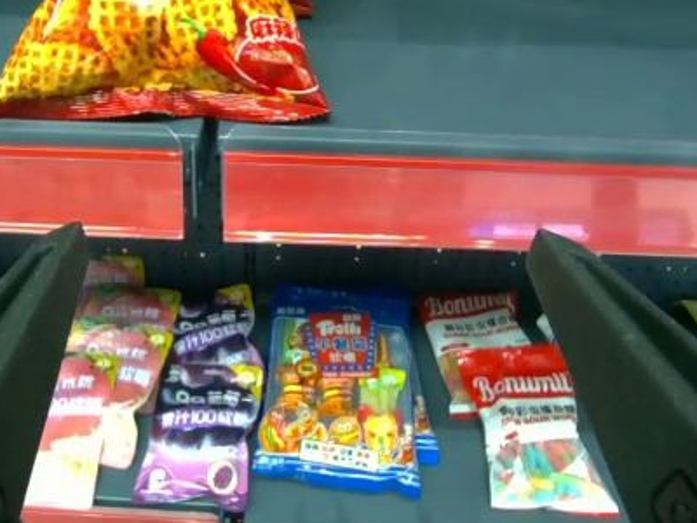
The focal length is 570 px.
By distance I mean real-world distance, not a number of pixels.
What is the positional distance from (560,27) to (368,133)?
0.21 metres

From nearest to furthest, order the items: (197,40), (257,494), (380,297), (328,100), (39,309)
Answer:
1. (39,309)
2. (197,40)
3. (328,100)
4. (257,494)
5. (380,297)

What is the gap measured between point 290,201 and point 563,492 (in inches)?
19.34

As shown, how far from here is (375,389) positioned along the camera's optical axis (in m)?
0.60

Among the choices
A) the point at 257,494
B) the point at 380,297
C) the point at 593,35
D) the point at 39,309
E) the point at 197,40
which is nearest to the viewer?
the point at 39,309

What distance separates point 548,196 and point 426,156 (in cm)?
5.6

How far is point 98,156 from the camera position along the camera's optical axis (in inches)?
8.90

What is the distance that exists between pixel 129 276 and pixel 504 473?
1.527ft

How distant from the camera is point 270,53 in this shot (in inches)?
9.44

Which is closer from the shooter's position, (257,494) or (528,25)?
(528,25)

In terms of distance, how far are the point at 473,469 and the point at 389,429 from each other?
9.7 centimetres

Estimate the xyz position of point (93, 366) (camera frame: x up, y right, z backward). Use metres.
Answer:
(-0.111, -0.267, -0.571)

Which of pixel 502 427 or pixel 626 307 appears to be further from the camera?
pixel 502 427

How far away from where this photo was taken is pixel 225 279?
2.283 ft

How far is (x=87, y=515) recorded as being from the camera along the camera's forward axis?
0.50 meters

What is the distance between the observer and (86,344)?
59.3 centimetres

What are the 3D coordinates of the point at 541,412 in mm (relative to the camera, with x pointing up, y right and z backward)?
(-161, 201, -644)

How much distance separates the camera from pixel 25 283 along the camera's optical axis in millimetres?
96

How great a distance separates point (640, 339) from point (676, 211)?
0.648 ft

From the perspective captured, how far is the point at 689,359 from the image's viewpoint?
9.5 centimetres

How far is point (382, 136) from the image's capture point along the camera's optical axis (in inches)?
9.61

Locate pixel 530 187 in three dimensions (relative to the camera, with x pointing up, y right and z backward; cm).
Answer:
(3.1, 7.5, -25.5)

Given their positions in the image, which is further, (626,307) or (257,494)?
(257,494)
